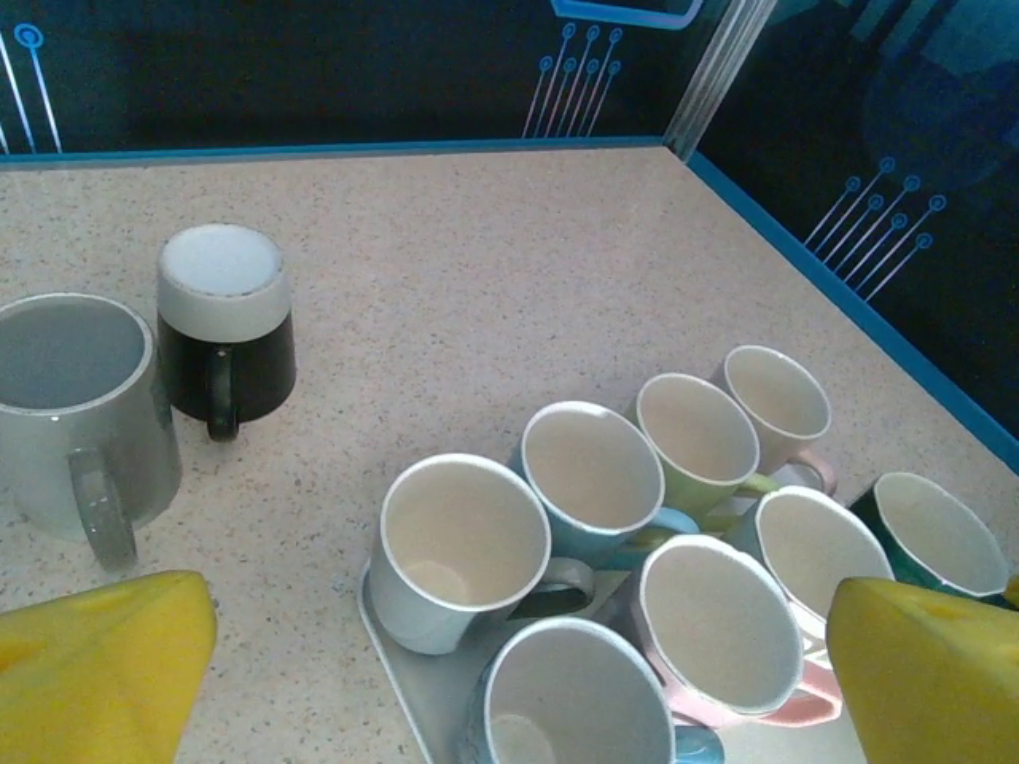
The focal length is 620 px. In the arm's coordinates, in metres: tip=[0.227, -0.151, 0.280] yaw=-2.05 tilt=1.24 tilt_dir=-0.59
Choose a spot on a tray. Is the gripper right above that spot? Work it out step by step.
Tray: pixel (413, 680)
Where the gripper would land: below the picture
Error right in the picture ≈ 0.025 m
Error up in the picture ≈ 0.069 m
Picture right, in the arm's axes = (cos(yaw), sin(yaw)) = (cos(-2.05), sin(-2.05)) = (-0.461, -0.887)
Picture up, in the arm's axes = (-sin(yaw), cos(yaw)) = (0.887, -0.461)
Move = error right × picture right + error up × picture up = 0.025 × (-0.461, -0.887) + 0.069 × (0.887, -0.461) = (0.050, -0.054) m
Target = tip + move = (0.227, -0.151) + (0.050, -0.054) = (0.277, -0.205) m
Length of the move = √(0.050² + (-0.054)²) = 0.074 m
Lined up (within 0.02 m)? 0.074 ≥ 0.02, so no
